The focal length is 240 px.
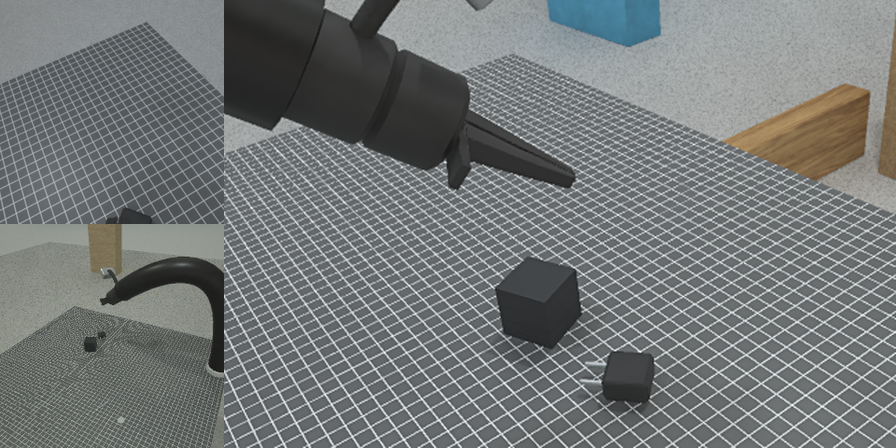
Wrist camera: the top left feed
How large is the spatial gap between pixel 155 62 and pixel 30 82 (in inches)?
9.06

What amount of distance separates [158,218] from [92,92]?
0.221m

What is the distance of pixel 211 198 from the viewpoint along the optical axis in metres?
0.294

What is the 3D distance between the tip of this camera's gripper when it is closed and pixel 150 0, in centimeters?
187.9

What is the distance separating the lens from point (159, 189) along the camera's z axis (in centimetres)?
30.7

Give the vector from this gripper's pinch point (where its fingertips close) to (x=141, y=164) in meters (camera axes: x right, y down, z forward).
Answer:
(0.037, 0.015, 0.206)

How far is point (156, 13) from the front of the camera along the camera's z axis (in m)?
1.665

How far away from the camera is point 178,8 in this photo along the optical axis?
1668mm

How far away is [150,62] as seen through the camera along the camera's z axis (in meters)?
0.434

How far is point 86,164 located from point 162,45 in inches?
10.36

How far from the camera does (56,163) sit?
0.346 metres

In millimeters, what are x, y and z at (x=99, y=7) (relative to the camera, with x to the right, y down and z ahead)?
(-94, -765, 1785)

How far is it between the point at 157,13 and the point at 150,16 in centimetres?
5.5

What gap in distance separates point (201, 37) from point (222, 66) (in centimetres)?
26.0

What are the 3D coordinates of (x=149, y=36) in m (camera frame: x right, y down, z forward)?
(0.074, -0.149, 0.475)

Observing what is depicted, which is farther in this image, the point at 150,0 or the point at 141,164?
the point at 150,0

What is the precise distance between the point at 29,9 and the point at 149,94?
1.824 meters

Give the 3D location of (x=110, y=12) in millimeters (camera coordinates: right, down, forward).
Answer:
(-8, -715, 1738)

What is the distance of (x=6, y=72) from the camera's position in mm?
1516

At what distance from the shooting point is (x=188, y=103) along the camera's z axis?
1.233 feet

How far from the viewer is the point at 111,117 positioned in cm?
37.8
